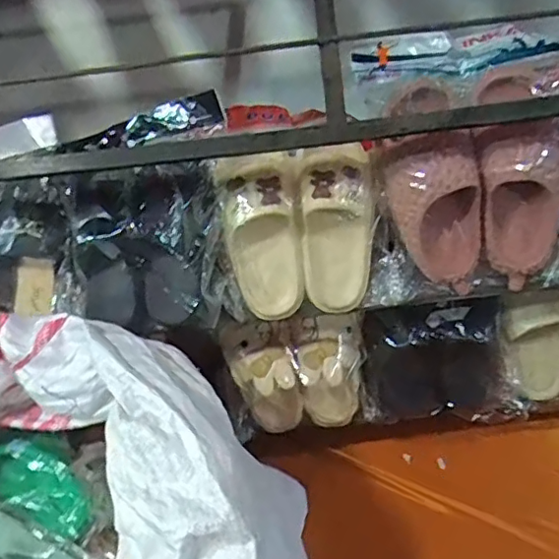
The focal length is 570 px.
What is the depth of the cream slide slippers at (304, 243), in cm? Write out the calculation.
Edges: (286, 151), (285, 318)
Physical size ≈ 21.9 cm
Size in the image = √((286 − 285)² + (318 − 151)²) = 167 px
Depth = focal length × physical size ÷ size in the image = 570 × 21.9 ÷ 167 = 74.7 cm
